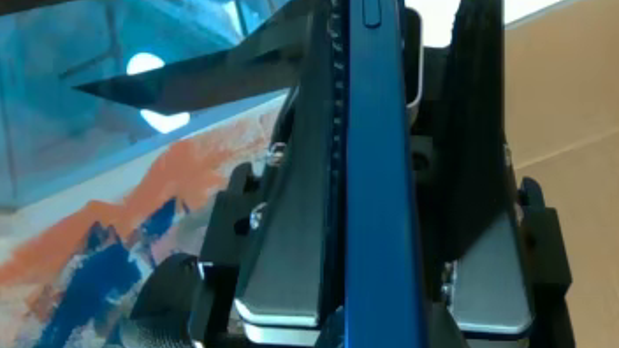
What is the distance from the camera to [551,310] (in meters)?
0.144

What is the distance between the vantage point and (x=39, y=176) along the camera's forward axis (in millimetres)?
1350

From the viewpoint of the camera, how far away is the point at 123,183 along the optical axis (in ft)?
3.842

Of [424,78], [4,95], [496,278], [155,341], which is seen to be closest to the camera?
[496,278]

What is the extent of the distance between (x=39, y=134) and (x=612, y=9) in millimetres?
1071

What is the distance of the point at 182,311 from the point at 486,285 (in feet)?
0.455

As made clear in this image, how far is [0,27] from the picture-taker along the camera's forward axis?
0.865 metres

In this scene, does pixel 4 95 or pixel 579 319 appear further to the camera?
pixel 4 95

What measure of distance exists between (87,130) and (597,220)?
95.8 cm

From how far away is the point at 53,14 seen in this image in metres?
0.844

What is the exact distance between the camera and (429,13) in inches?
31.57

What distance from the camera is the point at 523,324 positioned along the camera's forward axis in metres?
0.122

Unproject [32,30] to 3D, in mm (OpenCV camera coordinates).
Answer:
(-403, -212, 872)

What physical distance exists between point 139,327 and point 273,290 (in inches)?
4.95

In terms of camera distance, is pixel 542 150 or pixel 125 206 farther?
pixel 125 206

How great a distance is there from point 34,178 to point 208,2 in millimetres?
754

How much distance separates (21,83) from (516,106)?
2.679ft

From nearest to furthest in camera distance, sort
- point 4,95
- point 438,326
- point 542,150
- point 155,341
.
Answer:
point 438,326 < point 155,341 < point 542,150 < point 4,95

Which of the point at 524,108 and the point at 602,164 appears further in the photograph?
the point at 524,108

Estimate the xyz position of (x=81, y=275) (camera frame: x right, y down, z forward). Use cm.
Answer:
(-44.1, 19.7, 118.1)

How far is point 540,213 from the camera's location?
0.539ft

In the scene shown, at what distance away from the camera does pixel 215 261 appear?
167 millimetres

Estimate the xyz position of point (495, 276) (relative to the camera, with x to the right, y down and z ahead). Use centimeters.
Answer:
(3.9, 2.2, 11.8)
